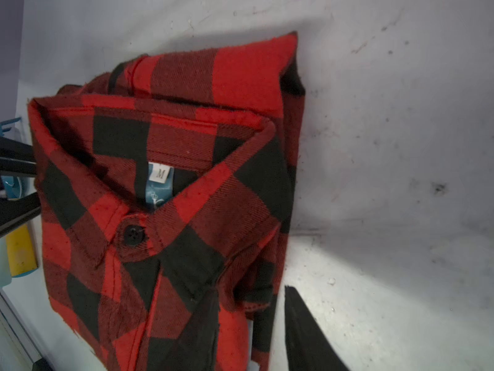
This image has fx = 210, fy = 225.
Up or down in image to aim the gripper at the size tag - up
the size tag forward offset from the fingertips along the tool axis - 6.1cm
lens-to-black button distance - 13.4cm
